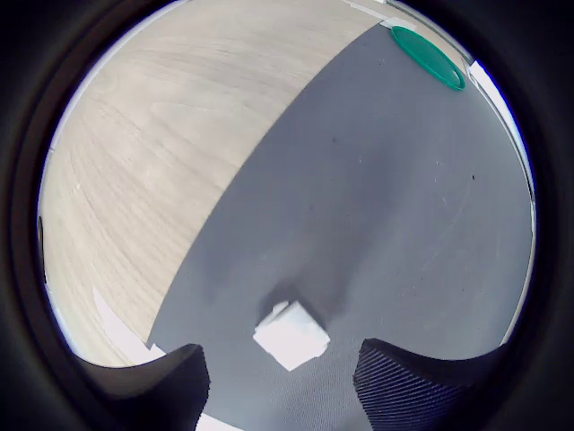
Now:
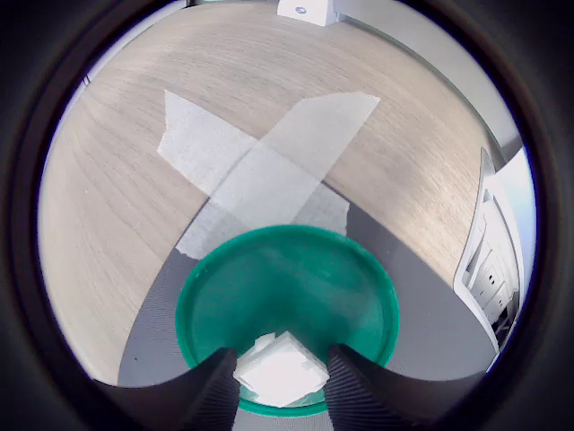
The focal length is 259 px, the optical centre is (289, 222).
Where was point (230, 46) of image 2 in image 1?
out of view
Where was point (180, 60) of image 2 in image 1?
out of view
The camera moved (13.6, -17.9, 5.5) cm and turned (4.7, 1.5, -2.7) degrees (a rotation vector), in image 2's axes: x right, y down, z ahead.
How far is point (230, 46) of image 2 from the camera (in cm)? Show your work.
Same point in image 1: out of view, so can't triangulate
Estimated depth ≈ 11.2 cm
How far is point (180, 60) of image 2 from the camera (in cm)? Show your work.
Same point in image 1: out of view, so can't triangulate
Estimated depth ≈ 10.9 cm
